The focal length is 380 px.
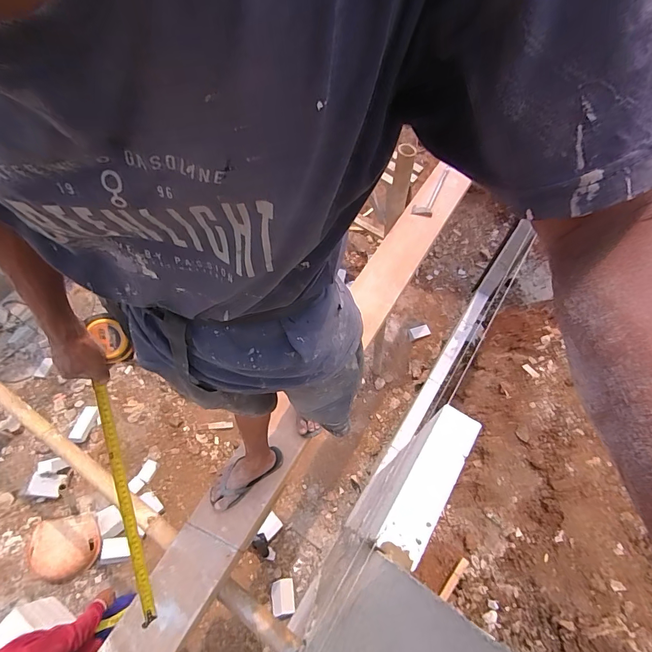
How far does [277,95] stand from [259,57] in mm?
16

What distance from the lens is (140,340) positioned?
495 millimetres

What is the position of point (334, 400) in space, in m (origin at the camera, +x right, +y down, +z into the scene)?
(0.017, 0.144, 0.729)

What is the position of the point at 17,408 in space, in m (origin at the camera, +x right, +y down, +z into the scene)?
(-1.126, 0.299, 1.368)

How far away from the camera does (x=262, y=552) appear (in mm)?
2462

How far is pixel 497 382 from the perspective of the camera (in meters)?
2.578

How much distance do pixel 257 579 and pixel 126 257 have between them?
2.703 meters

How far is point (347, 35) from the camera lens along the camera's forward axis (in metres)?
0.158

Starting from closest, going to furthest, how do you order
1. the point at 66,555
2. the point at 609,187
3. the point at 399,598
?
the point at 609,187 < the point at 399,598 < the point at 66,555

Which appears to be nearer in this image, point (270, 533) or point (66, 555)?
point (66, 555)

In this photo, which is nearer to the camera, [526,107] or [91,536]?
[526,107]

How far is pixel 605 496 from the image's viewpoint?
80.43 inches

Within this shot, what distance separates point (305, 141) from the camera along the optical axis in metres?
0.192

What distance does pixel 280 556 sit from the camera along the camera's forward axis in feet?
7.984

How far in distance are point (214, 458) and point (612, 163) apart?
2.873m

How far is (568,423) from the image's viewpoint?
2.247m

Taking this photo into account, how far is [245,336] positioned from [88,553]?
251.3cm

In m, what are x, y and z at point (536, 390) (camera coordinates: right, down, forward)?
(1.334, 0.410, 2.379)

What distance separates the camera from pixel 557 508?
6.782 ft

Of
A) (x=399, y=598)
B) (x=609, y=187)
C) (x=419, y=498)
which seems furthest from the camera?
(x=419, y=498)

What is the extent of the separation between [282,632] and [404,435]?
153.7 centimetres

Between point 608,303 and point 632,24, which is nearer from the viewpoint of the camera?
point 632,24

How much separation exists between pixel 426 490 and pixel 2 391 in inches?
60.32
